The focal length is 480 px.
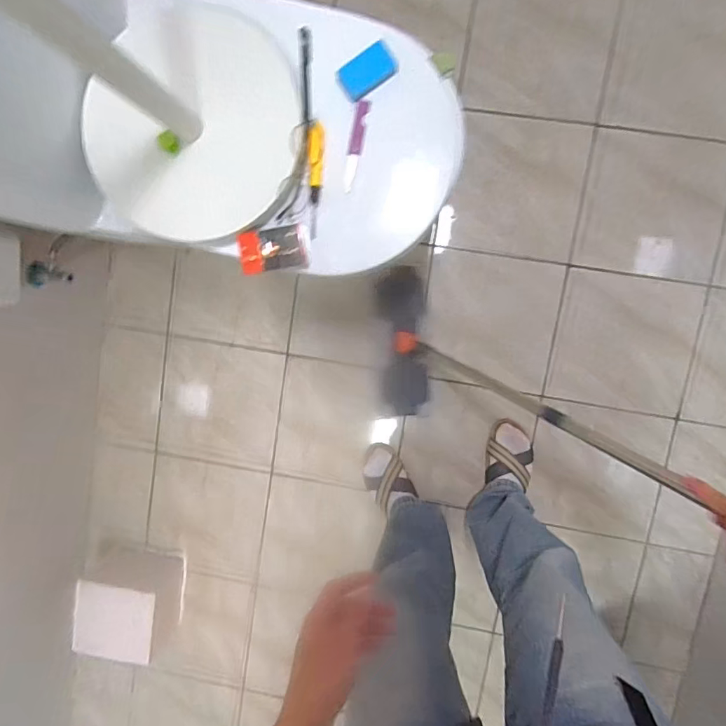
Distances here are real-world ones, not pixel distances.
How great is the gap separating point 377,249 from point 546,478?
761mm

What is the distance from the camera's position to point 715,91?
39.81 inches

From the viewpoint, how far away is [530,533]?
34.24 inches

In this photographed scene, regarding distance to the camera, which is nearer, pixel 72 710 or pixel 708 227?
pixel 708 227

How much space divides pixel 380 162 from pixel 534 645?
66.3 cm

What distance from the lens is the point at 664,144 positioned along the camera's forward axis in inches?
40.61

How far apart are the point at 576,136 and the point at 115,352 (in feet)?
3.84

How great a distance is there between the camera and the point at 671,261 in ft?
3.41

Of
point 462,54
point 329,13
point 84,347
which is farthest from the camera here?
point 84,347

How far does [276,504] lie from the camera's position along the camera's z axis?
117.2 centimetres

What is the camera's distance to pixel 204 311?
1.14 m

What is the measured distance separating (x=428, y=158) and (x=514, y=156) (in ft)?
1.55

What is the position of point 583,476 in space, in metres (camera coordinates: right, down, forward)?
(0.516, 0.265, 1.114)

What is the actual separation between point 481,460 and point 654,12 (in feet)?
3.34

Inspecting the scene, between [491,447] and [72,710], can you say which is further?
[72,710]

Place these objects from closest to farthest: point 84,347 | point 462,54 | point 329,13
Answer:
point 329,13 < point 462,54 < point 84,347

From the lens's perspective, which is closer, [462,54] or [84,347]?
[462,54]

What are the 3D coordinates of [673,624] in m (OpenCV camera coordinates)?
(0.723, 0.607, 1.107)

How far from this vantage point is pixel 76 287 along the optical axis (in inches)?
43.58

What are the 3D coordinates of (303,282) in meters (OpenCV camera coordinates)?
(-0.136, -0.186, 1.091)

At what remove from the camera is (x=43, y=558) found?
110.6 centimetres

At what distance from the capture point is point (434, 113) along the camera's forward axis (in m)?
0.63

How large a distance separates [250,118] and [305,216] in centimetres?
13.9
